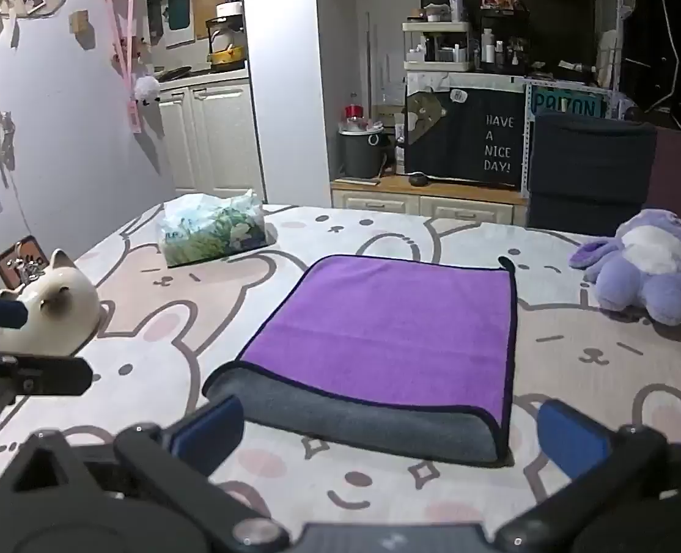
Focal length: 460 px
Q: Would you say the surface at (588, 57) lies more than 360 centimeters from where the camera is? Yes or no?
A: No
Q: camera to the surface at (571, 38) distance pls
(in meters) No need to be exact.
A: 1.99
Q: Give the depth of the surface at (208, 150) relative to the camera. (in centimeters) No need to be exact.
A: 277
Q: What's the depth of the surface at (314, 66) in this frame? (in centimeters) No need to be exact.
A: 221
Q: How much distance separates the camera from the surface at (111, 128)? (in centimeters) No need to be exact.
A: 118
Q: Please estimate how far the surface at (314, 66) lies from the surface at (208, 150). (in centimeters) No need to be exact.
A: 94
